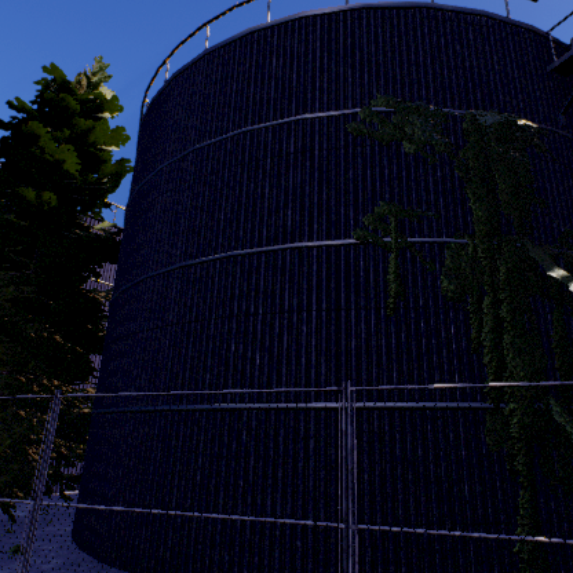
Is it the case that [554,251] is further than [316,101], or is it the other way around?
[316,101]

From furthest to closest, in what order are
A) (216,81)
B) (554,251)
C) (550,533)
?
(216,81)
(554,251)
(550,533)

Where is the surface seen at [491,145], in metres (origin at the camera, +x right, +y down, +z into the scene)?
(4.38, -3.03, 8.94)

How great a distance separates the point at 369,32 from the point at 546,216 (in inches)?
231

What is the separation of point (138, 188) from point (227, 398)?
24.6 feet

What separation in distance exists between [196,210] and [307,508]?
675 cm

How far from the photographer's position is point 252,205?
31.6ft

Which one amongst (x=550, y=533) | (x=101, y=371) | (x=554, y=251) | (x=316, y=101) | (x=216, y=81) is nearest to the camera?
(x=550, y=533)

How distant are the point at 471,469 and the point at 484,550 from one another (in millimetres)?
1180

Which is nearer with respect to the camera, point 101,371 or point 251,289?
point 251,289

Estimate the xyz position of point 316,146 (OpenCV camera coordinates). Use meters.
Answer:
(0.67, -3.05, 9.47)

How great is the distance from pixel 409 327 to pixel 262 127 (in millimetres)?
5689

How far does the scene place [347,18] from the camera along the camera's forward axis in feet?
33.9

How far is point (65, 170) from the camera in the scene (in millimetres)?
15593

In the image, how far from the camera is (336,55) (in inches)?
396

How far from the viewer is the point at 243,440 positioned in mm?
8175

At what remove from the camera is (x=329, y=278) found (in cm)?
849

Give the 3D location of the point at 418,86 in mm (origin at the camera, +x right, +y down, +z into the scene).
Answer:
(2950, -4495, 9475)

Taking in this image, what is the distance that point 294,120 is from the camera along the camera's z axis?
984cm

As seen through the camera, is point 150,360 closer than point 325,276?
No

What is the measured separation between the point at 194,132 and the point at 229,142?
4.52 feet

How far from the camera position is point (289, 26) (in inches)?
424

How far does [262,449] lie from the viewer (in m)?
7.97
